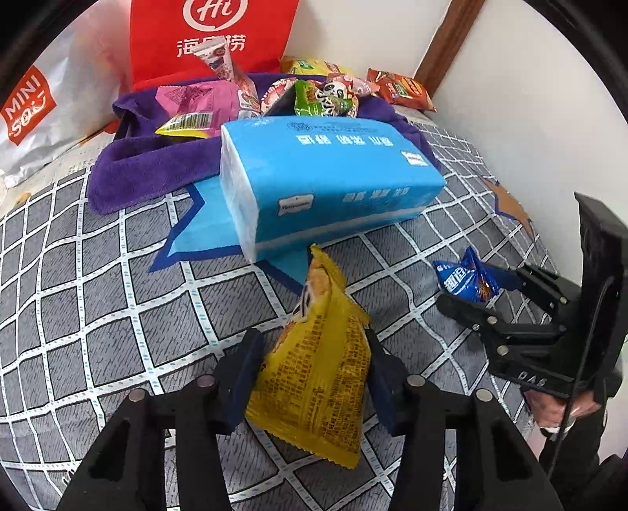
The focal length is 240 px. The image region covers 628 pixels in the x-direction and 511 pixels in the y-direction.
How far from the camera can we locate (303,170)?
0.12 m

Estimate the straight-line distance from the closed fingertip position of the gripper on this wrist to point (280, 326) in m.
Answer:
0.02

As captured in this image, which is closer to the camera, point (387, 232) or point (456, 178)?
point (387, 232)

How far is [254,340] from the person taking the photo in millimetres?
101

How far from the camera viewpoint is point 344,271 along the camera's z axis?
0.534 feet

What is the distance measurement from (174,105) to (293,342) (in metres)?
0.22

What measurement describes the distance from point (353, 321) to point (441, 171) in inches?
11.36

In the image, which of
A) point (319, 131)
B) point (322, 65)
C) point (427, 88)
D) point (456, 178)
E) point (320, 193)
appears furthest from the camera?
point (427, 88)

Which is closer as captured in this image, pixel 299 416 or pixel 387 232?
pixel 299 416

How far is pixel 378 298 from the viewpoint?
157 millimetres

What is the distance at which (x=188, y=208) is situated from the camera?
15.7cm

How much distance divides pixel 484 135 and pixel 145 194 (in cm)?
71.2

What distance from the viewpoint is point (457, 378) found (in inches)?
5.19

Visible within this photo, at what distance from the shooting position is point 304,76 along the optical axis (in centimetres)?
29.2

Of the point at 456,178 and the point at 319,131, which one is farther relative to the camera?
the point at 456,178

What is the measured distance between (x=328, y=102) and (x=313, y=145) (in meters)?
0.14

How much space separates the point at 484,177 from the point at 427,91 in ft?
1.24

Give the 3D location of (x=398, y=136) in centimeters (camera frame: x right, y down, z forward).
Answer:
(7.6, -11.5, 17.1)

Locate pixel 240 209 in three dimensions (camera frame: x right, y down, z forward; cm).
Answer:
(-3.9, -3.6, 13.2)

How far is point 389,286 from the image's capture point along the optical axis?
0.538 feet

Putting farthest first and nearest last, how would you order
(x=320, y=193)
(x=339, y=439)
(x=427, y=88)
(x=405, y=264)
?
(x=427, y=88)
(x=405, y=264)
(x=320, y=193)
(x=339, y=439)

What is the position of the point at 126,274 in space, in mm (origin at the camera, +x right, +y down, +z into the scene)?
(-116, 1, 122)

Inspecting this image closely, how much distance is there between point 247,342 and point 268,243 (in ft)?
0.19

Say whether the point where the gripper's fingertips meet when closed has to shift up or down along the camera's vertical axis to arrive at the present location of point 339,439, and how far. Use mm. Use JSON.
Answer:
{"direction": "down", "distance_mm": 35}

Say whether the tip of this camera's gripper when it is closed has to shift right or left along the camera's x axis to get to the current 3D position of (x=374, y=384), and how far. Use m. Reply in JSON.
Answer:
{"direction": "right", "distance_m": 0.026}

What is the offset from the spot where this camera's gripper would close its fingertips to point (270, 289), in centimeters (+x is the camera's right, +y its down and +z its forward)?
(-2.3, -2.5, 1.4)

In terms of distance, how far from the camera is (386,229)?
19.3 cm
